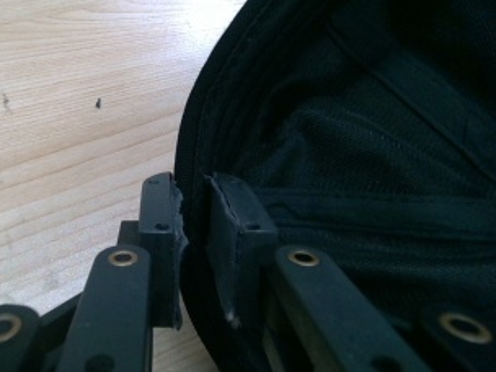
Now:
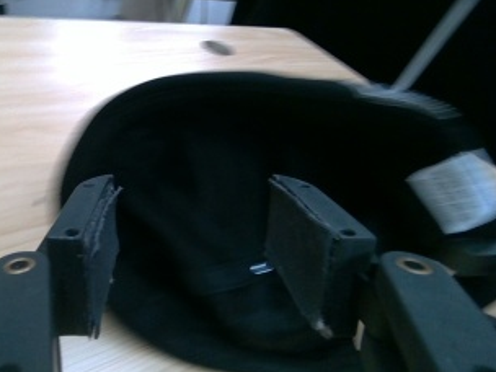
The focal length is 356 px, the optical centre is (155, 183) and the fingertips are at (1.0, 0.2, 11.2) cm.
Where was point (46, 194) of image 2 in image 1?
[112, 93]
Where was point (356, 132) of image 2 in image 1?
out of view
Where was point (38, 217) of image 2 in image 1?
[105, 124]
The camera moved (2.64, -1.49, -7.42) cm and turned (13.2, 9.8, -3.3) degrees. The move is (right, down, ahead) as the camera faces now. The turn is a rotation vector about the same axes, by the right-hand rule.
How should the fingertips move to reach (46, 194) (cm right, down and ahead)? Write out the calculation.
Match in image 1: (112, 93)
Lens distortion: small
Corrected for the turn = (112, 93) rotated by (-13.2, -9.8, 3.3) degrees = (53, 171)
Shift in y = 171 − 194 = -23 px
Pixels from centre = 171 − 183 = -12 px
Depth = (focal length × move down − pixels from centre × move ahead) ÷ shift = (356 × (-1.49) − (-12) × (-7.42)) ÷ (-23) = (-530.44 − 89.04) ÷ (-23) = -619.48 ÷ (-23) = 26.9 cm
Right of the camera = (x − centre x) × depth ÷ focal length = (46 − 155) × 26.9 ÷ 356 = -8.2 cm
Down from the camera = (y − centre y) × depth ÷ focal length = (194 − 183) × 26.9 ÷ 356 = 0.8 cm
Offset = (right, down, depth) − fingertips = (-8.2, 0.8, 26.9) − (1.0, 0.2, 11.2) = (-9.2, 0.6, 15.7) cm
Between the fingers? no
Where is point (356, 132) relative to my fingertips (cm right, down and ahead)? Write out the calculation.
Match in image 1: out of view, so can't triangulate
Depth ≈ 16.7 cm
Right of the camera = (x − centre x) × depth ÷ focal length = (356 − 155) × 16.7 ÷ 356 = 9.4 cm
Down from the camera = (y − centre y) × depth ÷ focal length = (132 − 183) × 16.7 ÷ 356 = -2.4 cm
Offset = (right, down, depth) − fingertips = (9.4, -2.4, 16.7) − (1.0, 0.2, 11.2) = (8.4, -2.6, 5.5) cm
Between the fingers? no
